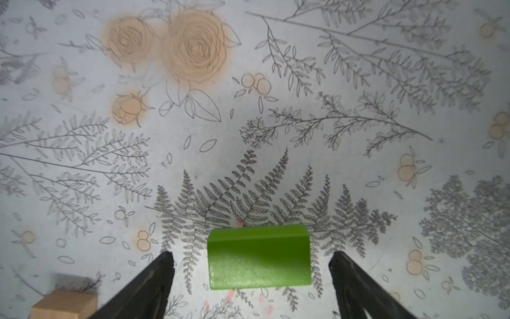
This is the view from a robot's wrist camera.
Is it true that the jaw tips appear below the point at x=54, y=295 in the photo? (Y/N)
N

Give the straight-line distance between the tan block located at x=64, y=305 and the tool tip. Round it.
13 cm

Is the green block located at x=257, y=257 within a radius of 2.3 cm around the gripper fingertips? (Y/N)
Y

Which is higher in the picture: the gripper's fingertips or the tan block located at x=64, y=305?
the gripper's fingertips

